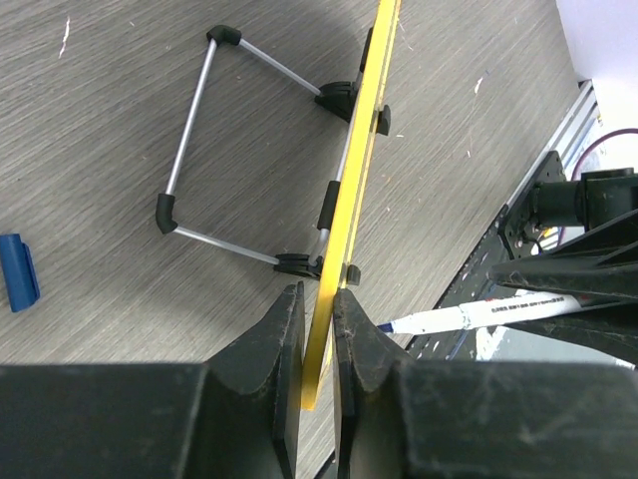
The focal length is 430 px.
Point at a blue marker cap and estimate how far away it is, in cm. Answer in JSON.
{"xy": [15, 254], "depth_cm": 23.1}
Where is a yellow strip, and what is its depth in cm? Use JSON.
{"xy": [370, 97], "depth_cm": 14.9}
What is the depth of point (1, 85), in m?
0.233
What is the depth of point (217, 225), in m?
0.314
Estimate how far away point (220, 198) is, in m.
0.315
